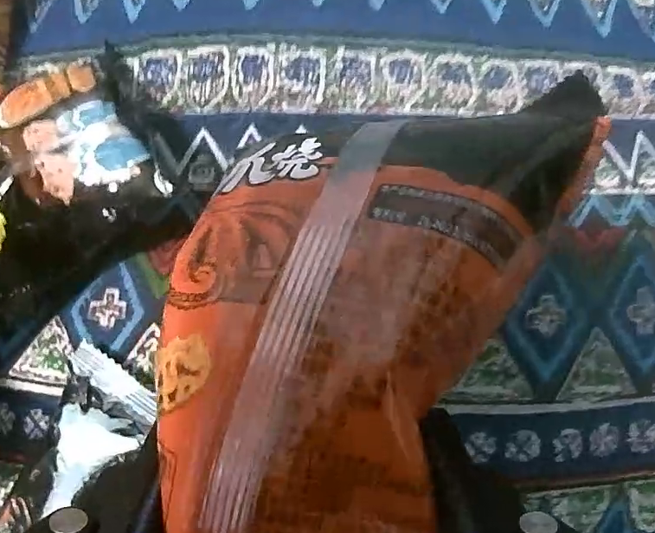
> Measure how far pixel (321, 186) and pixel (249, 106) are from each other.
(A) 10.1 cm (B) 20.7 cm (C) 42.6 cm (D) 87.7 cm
(A) 10.1 cm
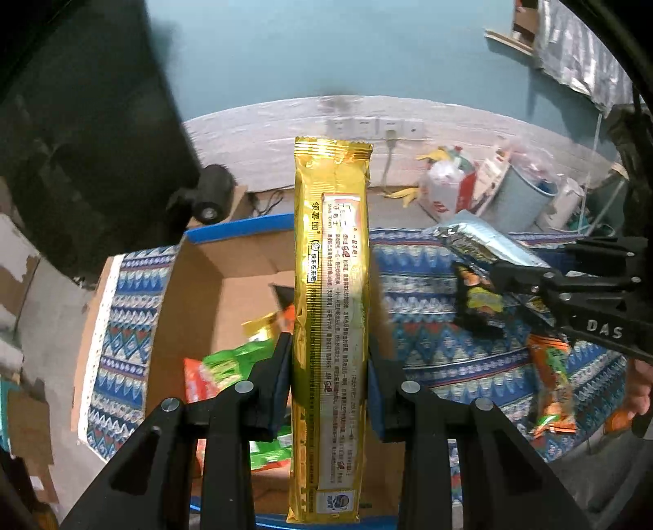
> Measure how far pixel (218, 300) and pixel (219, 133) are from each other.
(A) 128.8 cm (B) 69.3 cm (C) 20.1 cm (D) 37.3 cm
(B) 69.3 cm
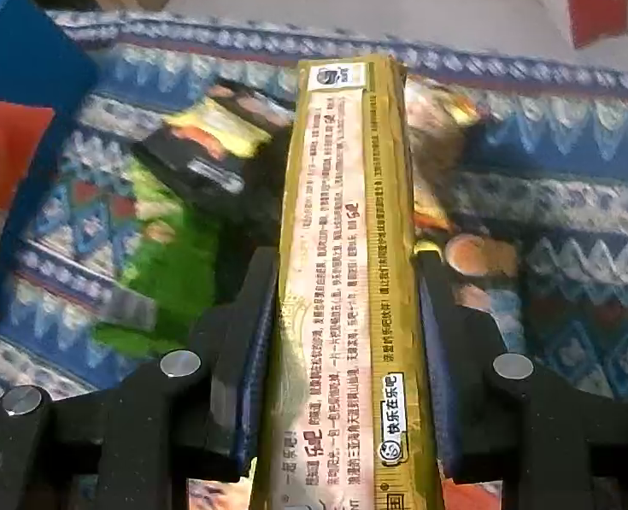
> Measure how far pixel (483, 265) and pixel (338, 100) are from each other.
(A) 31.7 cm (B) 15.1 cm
(B) 15.1 cm
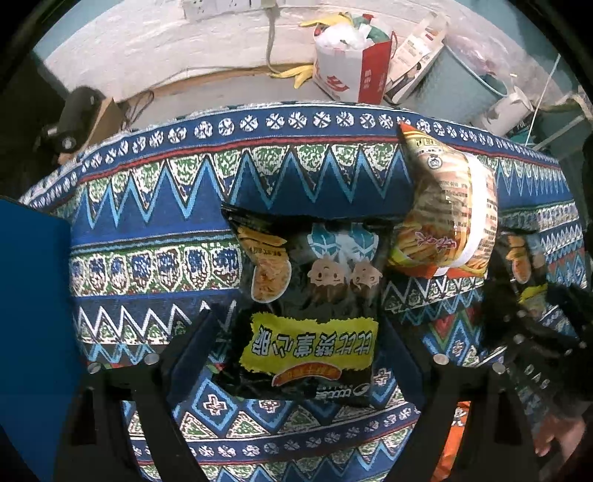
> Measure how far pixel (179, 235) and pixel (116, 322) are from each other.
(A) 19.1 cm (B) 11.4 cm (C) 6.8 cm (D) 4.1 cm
(C) 6.8 cm
